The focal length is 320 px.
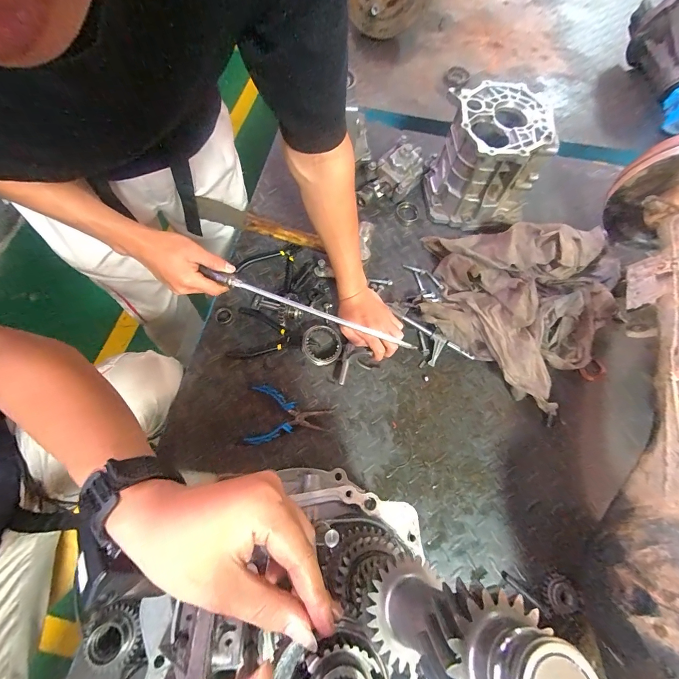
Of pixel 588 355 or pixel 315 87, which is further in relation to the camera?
pixel 588 355

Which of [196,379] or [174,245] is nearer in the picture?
[174,245]

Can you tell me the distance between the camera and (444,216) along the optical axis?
699 millimetres

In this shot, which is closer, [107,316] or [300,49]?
[300,49]

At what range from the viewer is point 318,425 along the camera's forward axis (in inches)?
21.47

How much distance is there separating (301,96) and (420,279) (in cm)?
42.8

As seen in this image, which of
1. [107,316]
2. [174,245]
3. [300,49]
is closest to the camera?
[300,49]

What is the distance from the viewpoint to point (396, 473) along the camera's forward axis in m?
0.535

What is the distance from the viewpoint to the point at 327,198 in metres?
0.416

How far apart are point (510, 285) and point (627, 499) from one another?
0.367 meters

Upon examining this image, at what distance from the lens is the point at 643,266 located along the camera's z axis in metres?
0.582

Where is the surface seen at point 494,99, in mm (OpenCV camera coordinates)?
(291, -450, 607)

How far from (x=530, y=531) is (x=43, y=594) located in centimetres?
84.8

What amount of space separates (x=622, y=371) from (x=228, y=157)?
2.807 feet

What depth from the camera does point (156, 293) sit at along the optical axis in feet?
2.321

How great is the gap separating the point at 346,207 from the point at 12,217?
184.7 centimetres

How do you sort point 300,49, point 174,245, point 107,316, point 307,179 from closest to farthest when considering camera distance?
point 300,49 → point 307,179 → point 174,245 → point 107,316

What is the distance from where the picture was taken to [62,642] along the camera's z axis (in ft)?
3.299

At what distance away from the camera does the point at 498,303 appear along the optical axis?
61.2 cm

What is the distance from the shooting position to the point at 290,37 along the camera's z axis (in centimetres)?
27.0

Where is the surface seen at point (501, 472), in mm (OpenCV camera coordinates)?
(272, 224, 543)

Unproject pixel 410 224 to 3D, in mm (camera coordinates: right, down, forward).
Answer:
(157, -252, 709)

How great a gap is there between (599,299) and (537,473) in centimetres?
32.8
